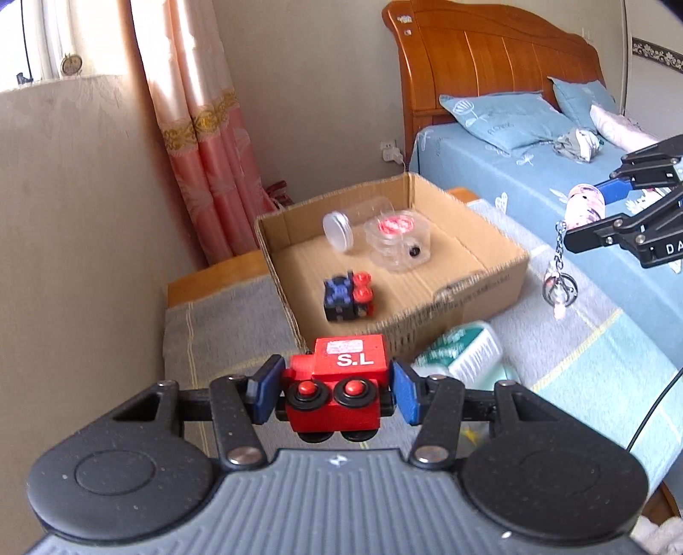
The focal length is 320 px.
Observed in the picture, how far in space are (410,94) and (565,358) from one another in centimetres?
121.6

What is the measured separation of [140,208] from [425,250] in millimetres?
439

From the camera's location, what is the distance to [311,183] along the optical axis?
4.698 ft

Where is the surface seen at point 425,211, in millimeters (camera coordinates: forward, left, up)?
(465, -134, 116)

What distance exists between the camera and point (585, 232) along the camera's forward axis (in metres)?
0.154

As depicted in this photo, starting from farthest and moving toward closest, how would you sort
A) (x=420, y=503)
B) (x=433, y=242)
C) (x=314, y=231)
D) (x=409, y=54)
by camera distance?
(x=409, y=54) > (x=314, y=231) > (x=433, y=242) > (x=420, y=503)

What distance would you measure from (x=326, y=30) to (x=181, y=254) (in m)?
1.095

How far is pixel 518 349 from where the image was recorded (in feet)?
0.976

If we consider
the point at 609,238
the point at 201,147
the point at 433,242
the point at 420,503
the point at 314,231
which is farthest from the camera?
the point at 201,147

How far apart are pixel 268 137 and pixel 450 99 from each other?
2.618ft

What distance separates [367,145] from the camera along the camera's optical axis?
1.395 metres

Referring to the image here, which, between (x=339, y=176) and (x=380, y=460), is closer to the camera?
(x=380, y=460)

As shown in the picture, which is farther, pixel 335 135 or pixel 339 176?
pixel 339 176

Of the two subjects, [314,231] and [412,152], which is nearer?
[314,231]

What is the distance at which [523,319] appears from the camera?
32.3 cm

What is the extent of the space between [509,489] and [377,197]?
1.427ft

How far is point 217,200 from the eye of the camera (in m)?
0.664

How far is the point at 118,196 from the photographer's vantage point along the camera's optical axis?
1.167 feet

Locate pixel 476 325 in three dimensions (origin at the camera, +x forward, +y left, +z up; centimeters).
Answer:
(26.0, -12.1, -3.4)

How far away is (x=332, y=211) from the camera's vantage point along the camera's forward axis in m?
0.452

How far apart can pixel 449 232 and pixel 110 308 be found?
43.6cm

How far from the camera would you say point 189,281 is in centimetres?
45.6

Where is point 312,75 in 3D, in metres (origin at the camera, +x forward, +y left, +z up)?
(1.112, 0.105, 0.877)
